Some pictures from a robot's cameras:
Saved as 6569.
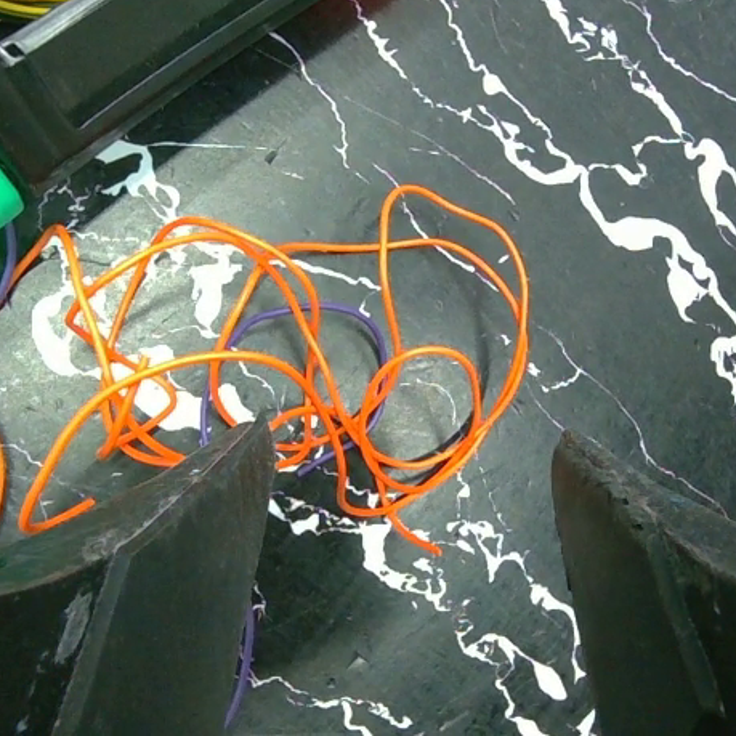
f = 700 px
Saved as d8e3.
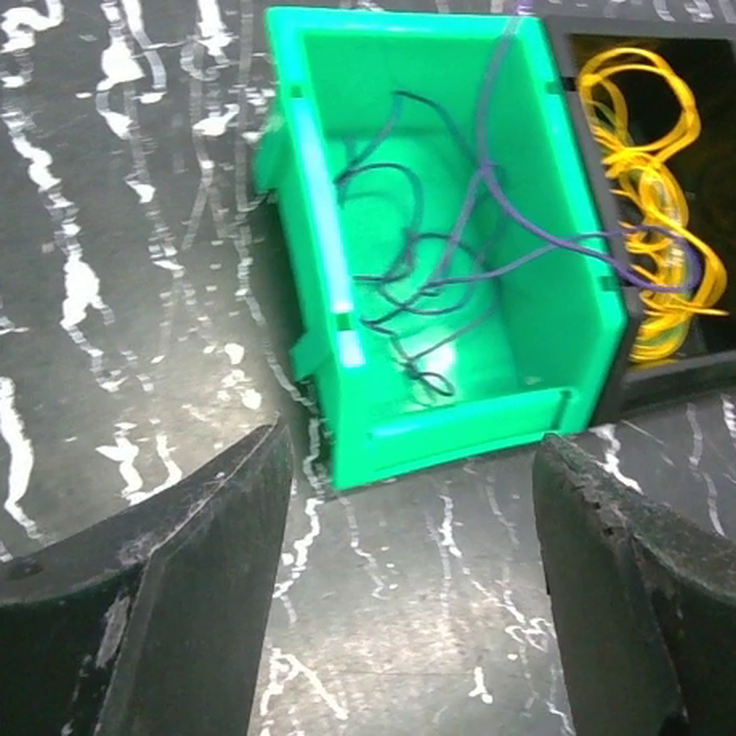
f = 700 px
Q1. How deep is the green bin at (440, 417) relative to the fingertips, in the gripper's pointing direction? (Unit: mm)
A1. 79 mm from the fingertips.

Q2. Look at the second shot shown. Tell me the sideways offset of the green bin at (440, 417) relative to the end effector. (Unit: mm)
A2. 12 mm right, approximately.

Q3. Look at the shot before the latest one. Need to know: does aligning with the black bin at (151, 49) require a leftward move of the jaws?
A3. Yes.

